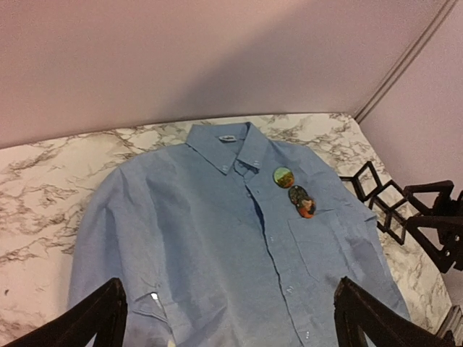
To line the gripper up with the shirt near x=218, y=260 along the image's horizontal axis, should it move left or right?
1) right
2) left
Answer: 2) left
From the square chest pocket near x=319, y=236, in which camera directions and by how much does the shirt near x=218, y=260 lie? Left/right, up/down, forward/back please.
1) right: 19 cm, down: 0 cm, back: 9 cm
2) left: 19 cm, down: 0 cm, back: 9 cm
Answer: 2) left: 19 cm, down: 0 cm, back: 9 cm
